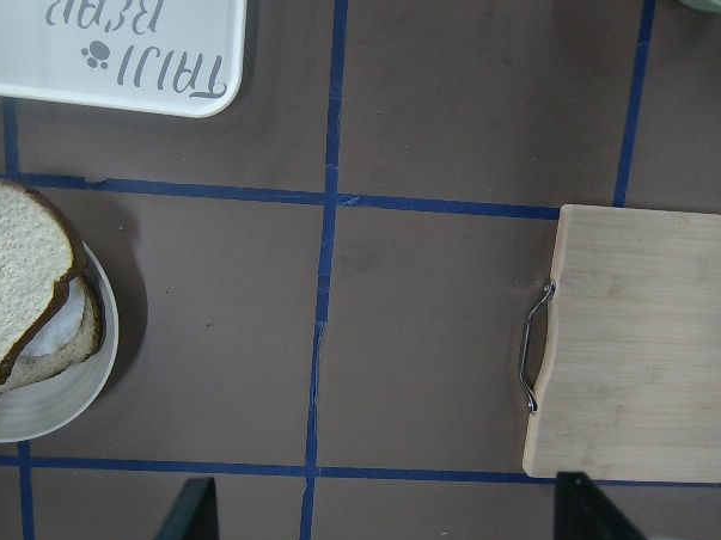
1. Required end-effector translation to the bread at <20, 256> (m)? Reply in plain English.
0.241m left, 0.053m up and 0.243m forward to reach the bread at <20, 256>.
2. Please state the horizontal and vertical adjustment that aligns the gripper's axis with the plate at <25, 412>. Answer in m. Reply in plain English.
To line the gripper up with the plate at <25, 412> in its own frame, it should move 0.269m left and 0.077m down.
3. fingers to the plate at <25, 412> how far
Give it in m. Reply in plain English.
I'd put it at 0.398m.
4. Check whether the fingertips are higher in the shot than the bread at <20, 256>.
No.
